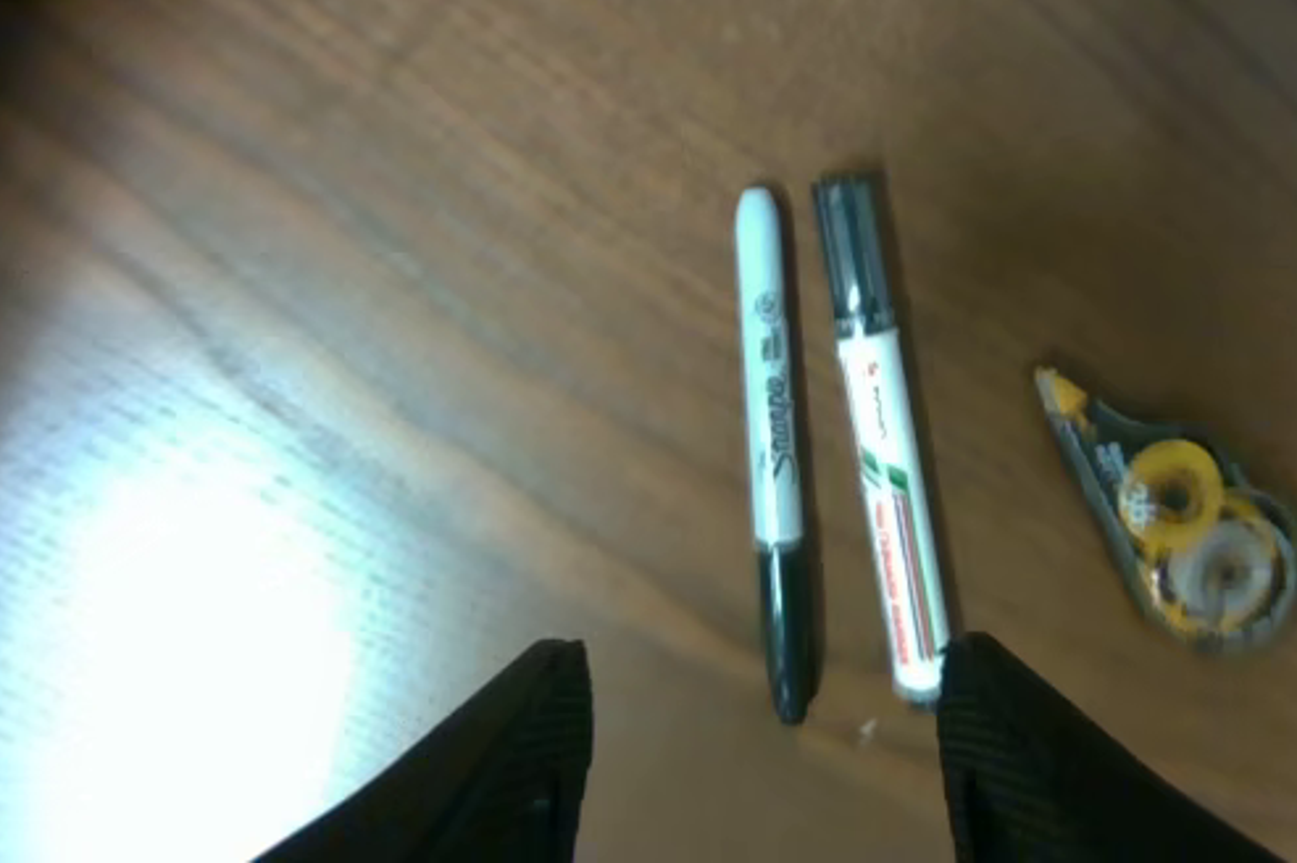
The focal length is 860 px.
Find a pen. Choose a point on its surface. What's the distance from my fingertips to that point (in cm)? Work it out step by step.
Where the fingertips would meet: pixel (755, 699), depth ~ 9.5 cm
Pen: pixel (769, 377), depth ~ 20.8 cm
Forward = object depth - fingertip depth = 20.8 - 9.5 = 11.3 cm
Right of the fingertips ~ 0.3 cm
Down from the fingertips ~ -3.7 cm
Distance = sqrt(forward**2 + right**2 + down**2) = sqrt(11.3**2 + 0.3**2 + (-3.7)**2) = 11.9 cm
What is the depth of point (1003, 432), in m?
0.229
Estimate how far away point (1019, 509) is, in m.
0.232
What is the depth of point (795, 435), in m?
0.221
